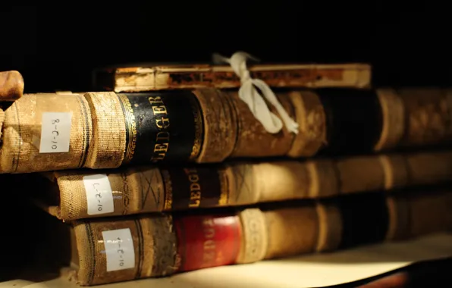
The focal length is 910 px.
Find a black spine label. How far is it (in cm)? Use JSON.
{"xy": [161, 126], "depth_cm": 86.3}
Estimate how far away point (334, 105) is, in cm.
95.8
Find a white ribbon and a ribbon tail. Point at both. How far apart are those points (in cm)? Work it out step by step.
White ribbon: pixel (256, 96), depth ≈ 91.7 cm
Ribbon tail: pixel (277, 105), depth ≈ 92.5 cm
Difference in the image plane ≈ 2.3 cm
Depth difference = 92.5 - 91.7 = 0.8 cm
Straight-line distance = √(difference in the image plane² + depth difference²) = √(2.3² + 0.8²) = 2.4 cm
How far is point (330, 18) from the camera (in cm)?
119.3
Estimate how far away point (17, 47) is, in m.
0.990
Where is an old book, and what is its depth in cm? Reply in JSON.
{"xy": [229, 77], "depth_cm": 92.9}
